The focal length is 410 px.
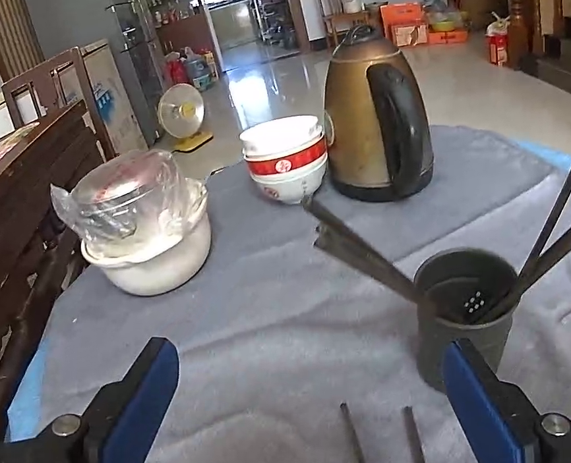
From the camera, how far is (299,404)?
13.17 inches

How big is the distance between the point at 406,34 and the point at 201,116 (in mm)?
2481

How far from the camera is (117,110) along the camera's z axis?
217.4 centimetres

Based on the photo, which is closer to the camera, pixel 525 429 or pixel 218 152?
pixel 525 429

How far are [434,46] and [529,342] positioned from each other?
4.079 metres

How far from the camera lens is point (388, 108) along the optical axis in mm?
442

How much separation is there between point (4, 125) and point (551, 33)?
3.593 metres

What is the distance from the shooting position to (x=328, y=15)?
398.7cm

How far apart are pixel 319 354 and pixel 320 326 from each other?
0.112 feet

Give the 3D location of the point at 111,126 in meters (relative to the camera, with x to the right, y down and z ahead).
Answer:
(-0.956, -0.573, 2.025)

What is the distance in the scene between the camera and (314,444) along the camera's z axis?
30.0 cm

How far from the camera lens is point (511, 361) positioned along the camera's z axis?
12.11 inches

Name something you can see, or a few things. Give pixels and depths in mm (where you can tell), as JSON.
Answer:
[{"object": "brass kettle", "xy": [378, 120], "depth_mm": 489}, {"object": "dark grey utensil cup", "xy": [463, 321]}, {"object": "bagged lid", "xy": [147, 226], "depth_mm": 442}, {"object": "cloth-covered table", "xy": [242, 311], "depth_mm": 446}]

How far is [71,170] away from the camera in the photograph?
29.07 inches

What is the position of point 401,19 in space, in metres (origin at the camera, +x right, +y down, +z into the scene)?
(1.174, -2.198, 3.641)

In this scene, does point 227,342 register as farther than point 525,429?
Yes

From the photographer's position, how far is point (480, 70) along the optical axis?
2.804 meters

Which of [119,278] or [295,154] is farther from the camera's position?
[295,154]
